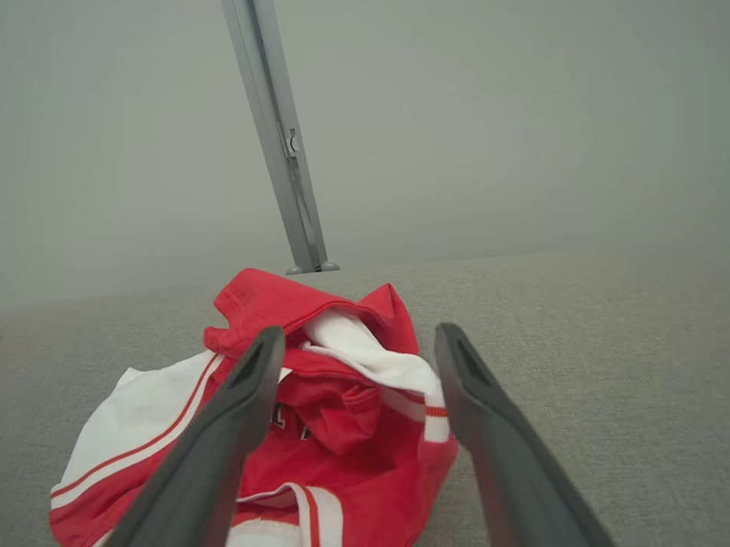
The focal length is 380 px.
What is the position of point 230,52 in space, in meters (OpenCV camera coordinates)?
(-0.215, -0.353, 0.616)

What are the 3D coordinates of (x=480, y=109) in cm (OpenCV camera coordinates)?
(18.5, -26.1, 62.3)

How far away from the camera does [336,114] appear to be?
650 millimetres

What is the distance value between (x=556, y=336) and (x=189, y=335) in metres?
0.344

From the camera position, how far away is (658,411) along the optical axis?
0.233 metres

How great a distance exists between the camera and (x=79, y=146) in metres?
0.711

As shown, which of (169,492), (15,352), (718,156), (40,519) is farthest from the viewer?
(718,156)

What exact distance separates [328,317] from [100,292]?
90.0 centimetres

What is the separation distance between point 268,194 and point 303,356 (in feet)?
1.888

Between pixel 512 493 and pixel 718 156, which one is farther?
pixel 718 156

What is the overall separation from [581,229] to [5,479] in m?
0.829

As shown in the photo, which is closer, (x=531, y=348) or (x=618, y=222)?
(x=531, y=348)

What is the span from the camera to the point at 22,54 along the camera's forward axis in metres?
0.637

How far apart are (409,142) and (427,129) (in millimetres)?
36

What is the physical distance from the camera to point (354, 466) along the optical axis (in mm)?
210

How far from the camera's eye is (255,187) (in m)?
0.721

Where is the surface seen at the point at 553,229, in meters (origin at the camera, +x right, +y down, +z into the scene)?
(0.346, -0.081, 0.703)

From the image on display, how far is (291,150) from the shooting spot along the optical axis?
0.692 meters

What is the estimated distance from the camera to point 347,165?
27.20 inches

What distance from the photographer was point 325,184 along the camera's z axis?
0.713 meters

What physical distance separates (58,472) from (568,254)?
0.520m

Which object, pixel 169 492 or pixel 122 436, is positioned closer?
pixel 169 492

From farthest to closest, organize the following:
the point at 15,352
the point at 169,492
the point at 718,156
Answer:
the point at 718,156
the point at 15,352
the point at 169,492
